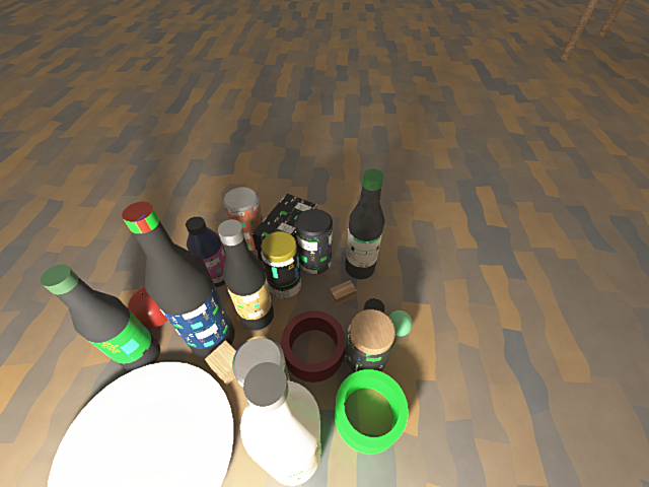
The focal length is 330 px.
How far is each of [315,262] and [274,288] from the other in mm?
91

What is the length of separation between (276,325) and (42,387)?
37.0 cm

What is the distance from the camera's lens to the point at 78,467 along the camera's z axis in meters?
0.44

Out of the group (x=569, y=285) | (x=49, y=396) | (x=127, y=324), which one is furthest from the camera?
(x=569, y=285)

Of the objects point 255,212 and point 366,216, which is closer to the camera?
point 366,216

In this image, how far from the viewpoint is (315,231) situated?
0.56 meters

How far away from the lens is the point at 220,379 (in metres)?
0.52

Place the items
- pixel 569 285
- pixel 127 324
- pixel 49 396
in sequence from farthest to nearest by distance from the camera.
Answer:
pixel 569 285 → pixel 49 396 → pixel 127 324

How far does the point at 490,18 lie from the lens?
1.65 m

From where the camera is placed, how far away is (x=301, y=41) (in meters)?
1.44

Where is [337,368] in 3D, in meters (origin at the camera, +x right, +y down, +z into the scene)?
(0.020, 0.198, 0.523)

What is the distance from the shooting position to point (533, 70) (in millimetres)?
1263

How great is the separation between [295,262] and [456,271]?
33.2 cm

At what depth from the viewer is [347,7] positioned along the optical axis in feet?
5.74

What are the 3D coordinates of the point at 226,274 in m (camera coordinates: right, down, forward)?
(-0.139, 0.044, 0.468)

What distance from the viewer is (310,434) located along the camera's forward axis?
300 mm

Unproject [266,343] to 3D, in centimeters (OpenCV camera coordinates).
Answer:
(-7.7, 13.2, 43.5)

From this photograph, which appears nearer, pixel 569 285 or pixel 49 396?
pixel 49 396

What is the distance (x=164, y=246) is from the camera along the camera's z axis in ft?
1.21

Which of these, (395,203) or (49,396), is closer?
(49,396)

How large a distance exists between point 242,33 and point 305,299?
1.41 meters

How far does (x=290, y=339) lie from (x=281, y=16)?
1710mm

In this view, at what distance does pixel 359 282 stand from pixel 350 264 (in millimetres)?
44
